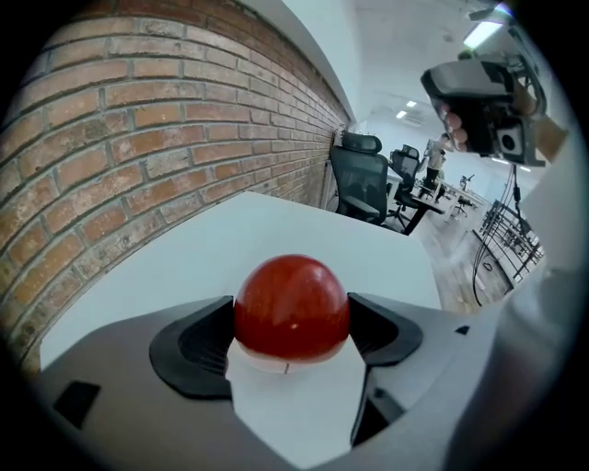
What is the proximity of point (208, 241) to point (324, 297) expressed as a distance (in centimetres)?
27.3

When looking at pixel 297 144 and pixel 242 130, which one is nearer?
pixel 242 130

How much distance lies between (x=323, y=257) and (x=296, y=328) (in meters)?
0.19

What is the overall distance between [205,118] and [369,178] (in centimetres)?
101.4

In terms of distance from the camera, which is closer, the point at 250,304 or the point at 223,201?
the point at 250,304

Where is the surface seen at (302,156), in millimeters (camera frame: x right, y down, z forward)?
(55, -479, 819)

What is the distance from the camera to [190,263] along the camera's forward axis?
0.700 ft

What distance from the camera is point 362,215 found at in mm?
493

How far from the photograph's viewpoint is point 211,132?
292mm

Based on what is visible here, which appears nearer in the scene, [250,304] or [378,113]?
[250,304]

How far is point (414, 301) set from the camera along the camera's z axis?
16.7 centimetres

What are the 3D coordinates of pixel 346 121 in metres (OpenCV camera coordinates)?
(0.835, -1.737, 1.767)

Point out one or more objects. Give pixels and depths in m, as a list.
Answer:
- apple (292, 309): 0.070 m

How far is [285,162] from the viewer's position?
2.209 feet

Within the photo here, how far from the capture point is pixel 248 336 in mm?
73

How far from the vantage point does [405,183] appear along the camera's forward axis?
1773 millimetres

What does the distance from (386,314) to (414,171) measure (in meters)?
2.57

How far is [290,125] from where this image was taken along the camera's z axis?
59.6cm
